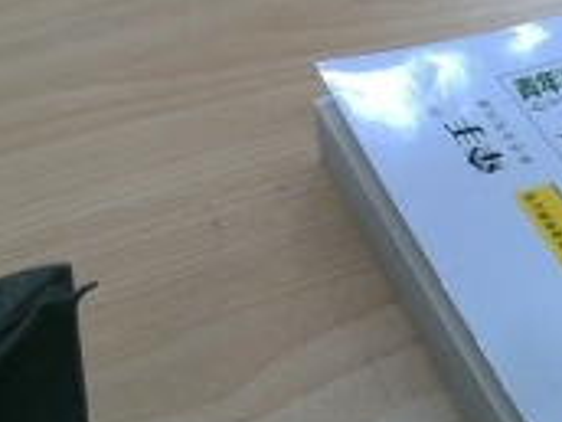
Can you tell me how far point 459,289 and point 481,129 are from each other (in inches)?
1.64

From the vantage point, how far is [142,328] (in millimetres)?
160

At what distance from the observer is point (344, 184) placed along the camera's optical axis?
0.550 feet

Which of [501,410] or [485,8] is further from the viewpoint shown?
[485,8]

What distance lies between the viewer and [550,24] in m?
0.174

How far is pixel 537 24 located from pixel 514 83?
0.94 inches

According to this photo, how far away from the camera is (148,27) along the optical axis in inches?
8.99

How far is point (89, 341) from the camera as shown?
0.160m

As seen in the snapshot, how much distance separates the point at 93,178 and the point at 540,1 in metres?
0.139

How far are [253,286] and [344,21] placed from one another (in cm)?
9.5

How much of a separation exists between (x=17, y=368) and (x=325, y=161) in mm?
114

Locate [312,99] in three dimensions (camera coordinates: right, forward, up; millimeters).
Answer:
(9, 198, 30)

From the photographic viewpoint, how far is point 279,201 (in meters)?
0.177

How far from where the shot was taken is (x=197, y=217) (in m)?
0.178

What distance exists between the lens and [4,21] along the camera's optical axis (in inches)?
9.52

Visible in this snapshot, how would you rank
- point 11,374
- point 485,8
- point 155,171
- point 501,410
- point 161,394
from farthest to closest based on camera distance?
point 485,8
point 155,171
point 161,394
point 501,410
point 11,374

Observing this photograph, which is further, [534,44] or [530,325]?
[534,44]

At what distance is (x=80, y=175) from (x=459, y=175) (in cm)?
10.2

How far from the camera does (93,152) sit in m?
0.198

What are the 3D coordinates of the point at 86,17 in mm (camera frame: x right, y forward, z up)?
(-62, 236, 62)

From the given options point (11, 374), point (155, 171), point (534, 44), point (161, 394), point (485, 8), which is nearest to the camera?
point (11, 374)

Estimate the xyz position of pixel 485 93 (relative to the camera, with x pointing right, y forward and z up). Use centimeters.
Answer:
(4.6, 15.9, 2.6)

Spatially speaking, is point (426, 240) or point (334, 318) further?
point (334, 318)
